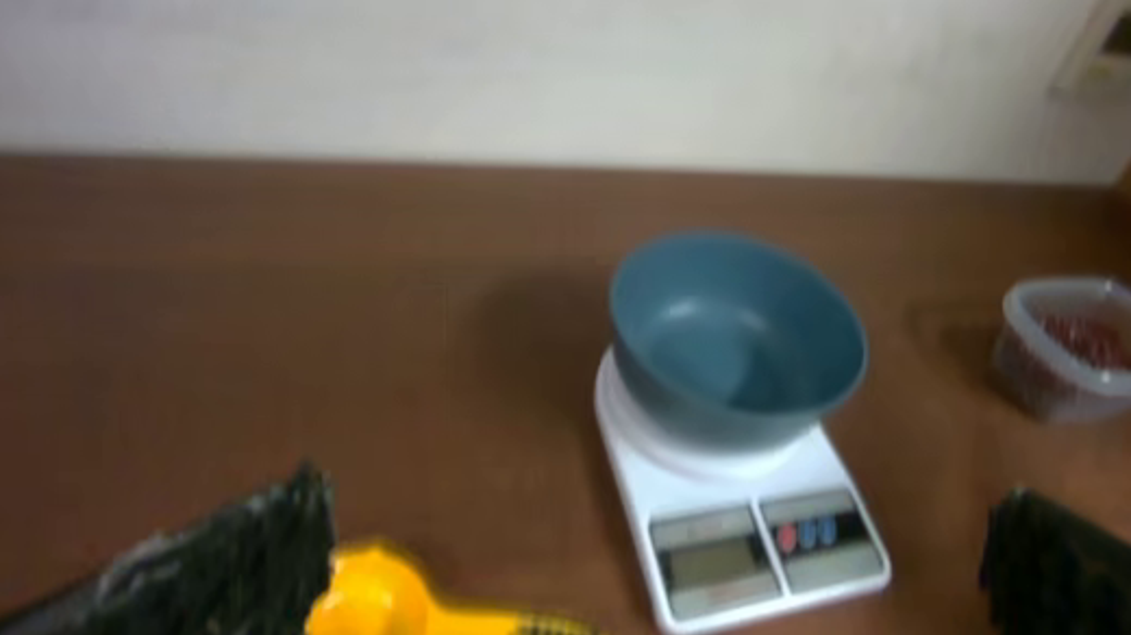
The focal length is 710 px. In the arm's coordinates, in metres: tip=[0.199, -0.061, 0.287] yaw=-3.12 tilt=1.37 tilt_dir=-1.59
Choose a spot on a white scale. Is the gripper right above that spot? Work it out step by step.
White scale: at (760, 549)
Where the gripper would land: below the image
Offset right in the image ≈ 0.118 m
Offset up in the image ≈ 0.176 m
Image right, in the arm's axes = (cos(yaw), sin(yaw)) = (cos(-3.12), sin(-3.12)) = (-1.000, -0.022)
Image up, in the arm's axes = (-sin(yaw), cos(yaw)) = (0.022, -1.000)
Move = offset right · image right + offset up · image up = 0.118 · (-1.000, -0.022) + 0.176 · (0.022, -1.000) = (-0.114, -0.179) m
New position = tip + move = (0.199, -0.061) + (-0.114, -0.179) = (0.085, -0.240) m
Length of the move = √((-0.114)² + (-0.179)²) = 0.212 m
Lined up (within 0.02 m)? 0.212 ≥ 0.02, so no
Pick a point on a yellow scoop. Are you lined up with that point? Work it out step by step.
Yellow scoop: at (377, 620)
Where the gripper would land: below the image
Offset right in the image ≈ -0.084 m
Offset up in the image ≈ 0.115 m
Image right, in the arm's axes = (cos(yaw), sin(yaw)) = (cos(-3.12), sin(-3.12)) = (-1.000, -0.022)
Image up, in the arm's axes = (-sin(yaw), cos(yaw)) = (0.022, -1.000)
Move = offset right · image right + offset up · image up = -0.084 · (-1.000, -0.022) + 0.115 · (0.022, -1.000) = (0.087, -0.113) m
New position = tip + move = (0.199, -0.061) + (0.087, -0.113) = (0.286, -0.174) m
Length of the move = √(0.087² + (-0.113)²) = 0.143 m
Lined up (within 0.02 m)? 0.143 ≥ 0.02, so no
